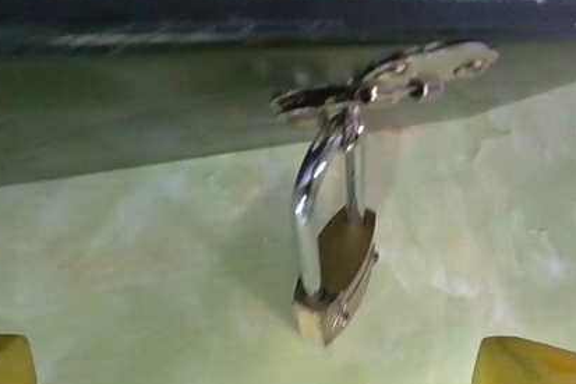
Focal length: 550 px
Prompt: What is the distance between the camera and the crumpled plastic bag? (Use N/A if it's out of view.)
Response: N/A

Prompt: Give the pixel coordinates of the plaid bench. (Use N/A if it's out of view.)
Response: N/A

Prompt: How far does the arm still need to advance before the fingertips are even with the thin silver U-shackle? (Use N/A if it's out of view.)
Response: 1 centimetre

